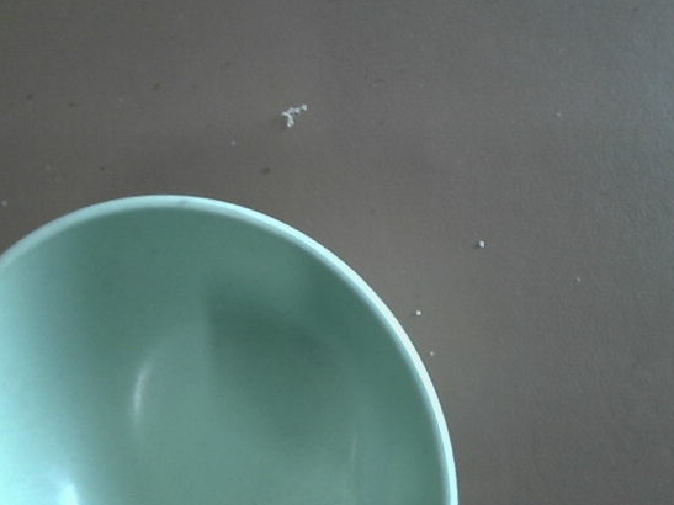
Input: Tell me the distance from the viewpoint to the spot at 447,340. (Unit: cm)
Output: 18.7
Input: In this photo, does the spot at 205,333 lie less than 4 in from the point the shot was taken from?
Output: No.
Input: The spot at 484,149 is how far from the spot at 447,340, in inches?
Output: 2.5
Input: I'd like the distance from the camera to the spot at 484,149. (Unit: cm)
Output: 18.5
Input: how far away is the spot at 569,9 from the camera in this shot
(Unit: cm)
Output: 17.9
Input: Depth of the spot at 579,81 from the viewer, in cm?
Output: 17.8
